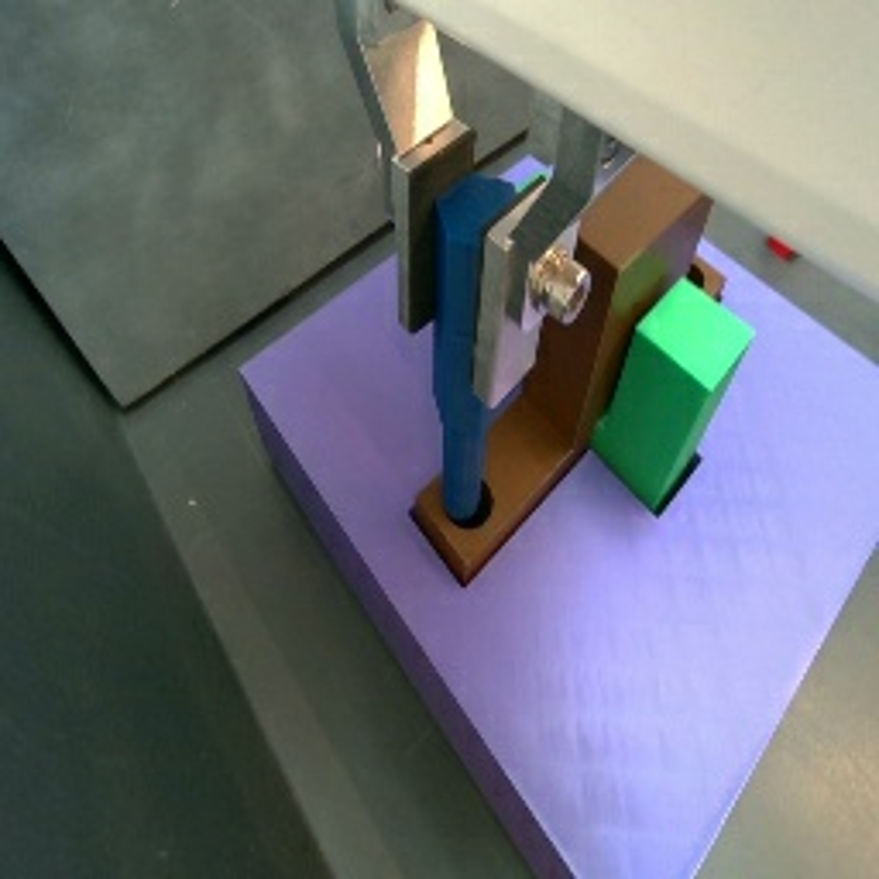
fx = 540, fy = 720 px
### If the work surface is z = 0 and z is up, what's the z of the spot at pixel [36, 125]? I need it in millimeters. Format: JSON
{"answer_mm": 94}

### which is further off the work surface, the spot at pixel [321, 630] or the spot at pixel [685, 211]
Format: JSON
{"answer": "spot at pixel [685, 211]"}

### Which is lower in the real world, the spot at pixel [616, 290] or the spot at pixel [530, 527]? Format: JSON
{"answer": "spot at pixel [530, 527]"}

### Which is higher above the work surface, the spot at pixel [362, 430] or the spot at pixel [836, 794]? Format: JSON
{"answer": "spot at pixel [362, 430]"}

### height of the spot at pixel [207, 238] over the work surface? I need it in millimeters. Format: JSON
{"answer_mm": 39}

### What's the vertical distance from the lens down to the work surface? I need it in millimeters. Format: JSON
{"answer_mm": 242}

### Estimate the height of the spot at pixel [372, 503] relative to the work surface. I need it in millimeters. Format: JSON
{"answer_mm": 54}

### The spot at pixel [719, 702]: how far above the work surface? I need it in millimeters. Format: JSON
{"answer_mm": 54}

